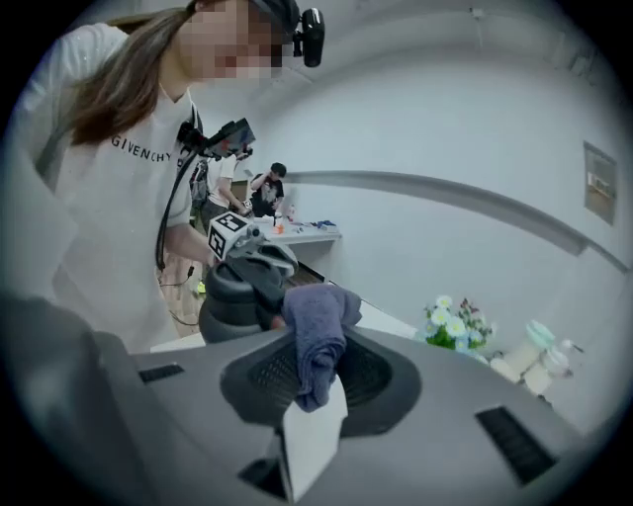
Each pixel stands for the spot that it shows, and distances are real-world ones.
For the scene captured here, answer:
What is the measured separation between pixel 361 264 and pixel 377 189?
0.836 metres

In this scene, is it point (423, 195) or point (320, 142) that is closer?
point (423, 195)

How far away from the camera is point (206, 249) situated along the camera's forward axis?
0.303 m

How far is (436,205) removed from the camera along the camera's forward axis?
1.051 metres

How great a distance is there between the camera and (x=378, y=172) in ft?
4.387

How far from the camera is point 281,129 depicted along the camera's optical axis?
2.412m

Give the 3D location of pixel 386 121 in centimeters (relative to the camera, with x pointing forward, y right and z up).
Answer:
(114.0, 67.7, 130.3)

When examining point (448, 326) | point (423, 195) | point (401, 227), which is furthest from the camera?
point (401, 227)

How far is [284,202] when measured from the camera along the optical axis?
262.6 cm

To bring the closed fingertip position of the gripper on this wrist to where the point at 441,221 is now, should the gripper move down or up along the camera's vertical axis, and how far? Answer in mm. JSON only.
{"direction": "up", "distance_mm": 300}

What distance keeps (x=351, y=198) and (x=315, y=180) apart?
2.287ft

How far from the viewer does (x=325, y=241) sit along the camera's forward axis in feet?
6.651

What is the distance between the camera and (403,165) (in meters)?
1.138

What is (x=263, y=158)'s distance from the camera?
2.986m

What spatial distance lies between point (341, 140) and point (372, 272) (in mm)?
1594

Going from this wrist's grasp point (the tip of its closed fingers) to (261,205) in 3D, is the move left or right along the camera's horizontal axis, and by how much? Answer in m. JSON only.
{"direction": "left", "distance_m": 0.833}

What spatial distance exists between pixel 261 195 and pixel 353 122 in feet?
5.131

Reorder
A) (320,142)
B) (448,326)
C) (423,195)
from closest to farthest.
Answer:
(448,326)
(423,195)
(320,142)

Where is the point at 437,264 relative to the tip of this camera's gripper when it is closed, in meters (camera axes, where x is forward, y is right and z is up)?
(0.998, 1.047, -0.063)

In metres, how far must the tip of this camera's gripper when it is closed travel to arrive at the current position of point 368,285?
1.672

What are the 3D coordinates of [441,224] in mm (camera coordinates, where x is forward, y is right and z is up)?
(1046, 1039, 222)

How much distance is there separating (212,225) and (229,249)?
59 mm

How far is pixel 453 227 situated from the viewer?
0.980 m

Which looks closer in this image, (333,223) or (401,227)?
(401,227)

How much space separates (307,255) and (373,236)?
1.135 metres

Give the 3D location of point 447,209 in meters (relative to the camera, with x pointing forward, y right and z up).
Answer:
(0.992, 1.071, 0.350)

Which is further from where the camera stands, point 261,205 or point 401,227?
point 261,205
